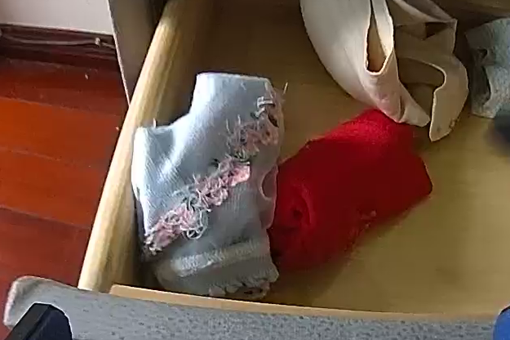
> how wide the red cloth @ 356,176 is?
about 5.4 centimeters
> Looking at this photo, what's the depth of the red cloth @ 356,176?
about 25.4 centimeters
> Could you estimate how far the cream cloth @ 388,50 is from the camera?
about 27.2 centimeters
